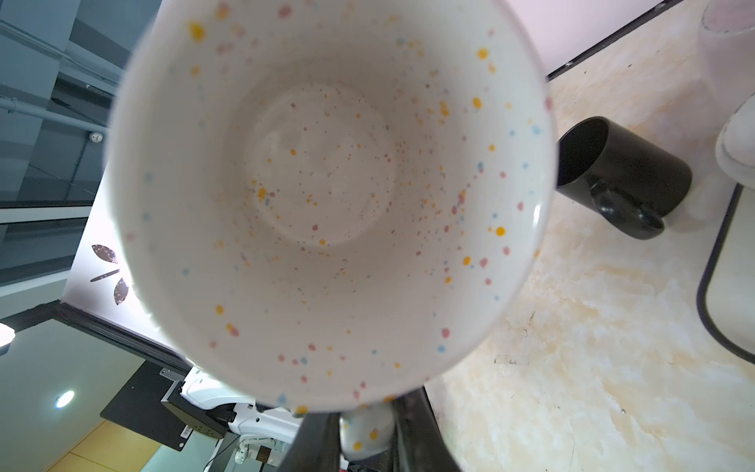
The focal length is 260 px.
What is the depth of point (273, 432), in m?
0.41
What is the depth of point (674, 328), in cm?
22.9
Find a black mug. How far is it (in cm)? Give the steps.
Pixel: (619, 176)
Edges: (595, 211), (641, 137)
Span in the image = sqrt((641 - 595)**2 + (211 - 137)**2) = 87 px
Real span ~ 8.1 cm
Distance = focal length * real span / span in the image = 260 * 8.1 / 87 = 24.2 cm
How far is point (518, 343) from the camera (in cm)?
38.5
